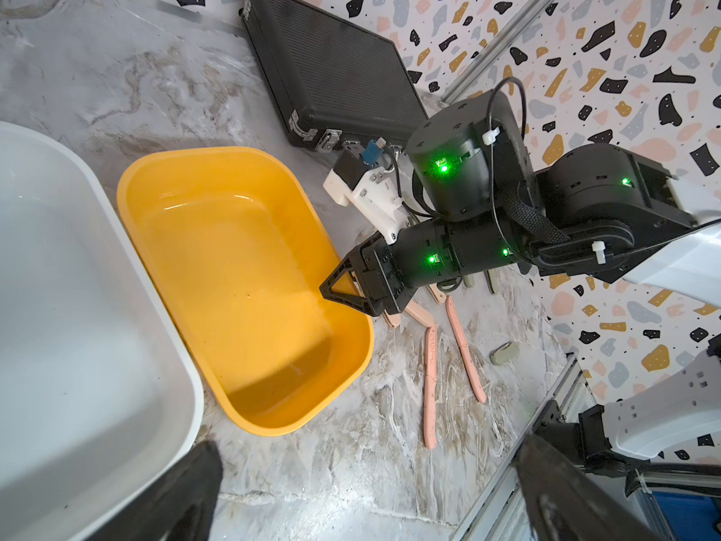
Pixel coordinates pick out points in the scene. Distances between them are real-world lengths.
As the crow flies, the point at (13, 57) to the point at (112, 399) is 29.2 centimetres.
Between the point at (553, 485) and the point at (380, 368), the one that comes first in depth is the point at (553, 485).
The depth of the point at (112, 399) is 23.7 centimetres.
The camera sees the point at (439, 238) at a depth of 24.9 centimetres.
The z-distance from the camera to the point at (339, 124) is 42.4 centimetres.
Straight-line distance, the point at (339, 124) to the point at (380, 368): 31.4 centimetres.
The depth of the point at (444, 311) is 50.9 centimetres.
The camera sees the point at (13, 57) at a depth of 28.1 centimetres.
